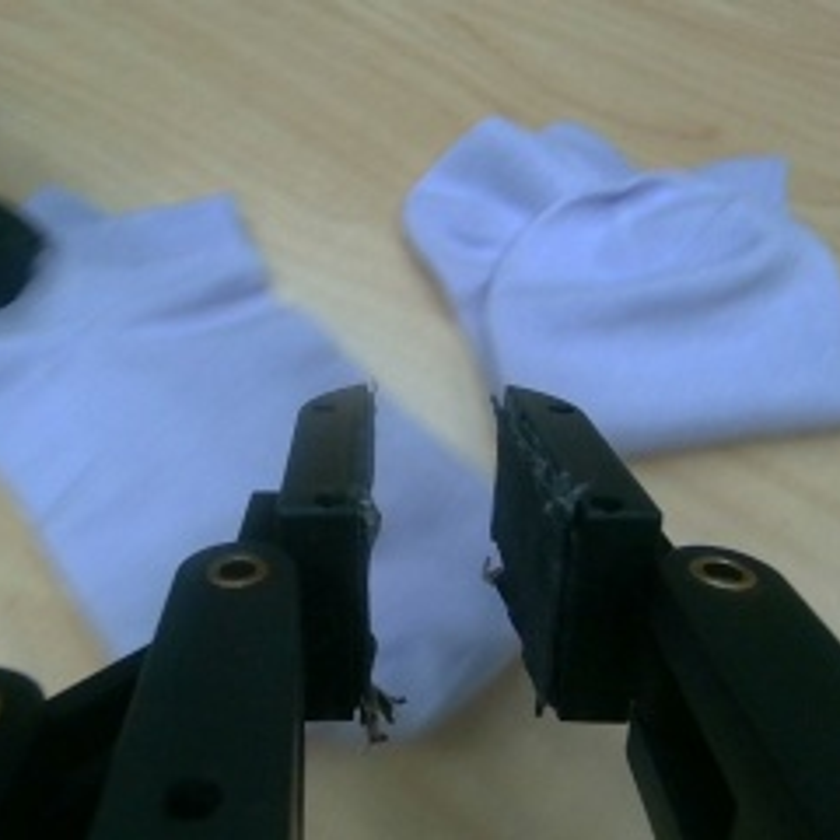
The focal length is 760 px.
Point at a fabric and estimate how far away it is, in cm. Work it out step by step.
Position in the image: (645, 288)
Edges: (452, 302), (827, 252)
Size in the image = √((827 − 452)² + (302 − 252)²) = 378 px
True size ≈ 8.7 cm
Distance = focal length × true size / size in the image = 760 × 8.7 / 378 = 17.5 cm
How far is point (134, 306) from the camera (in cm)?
19.2
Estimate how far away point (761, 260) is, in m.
0.172
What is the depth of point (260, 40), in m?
0.254
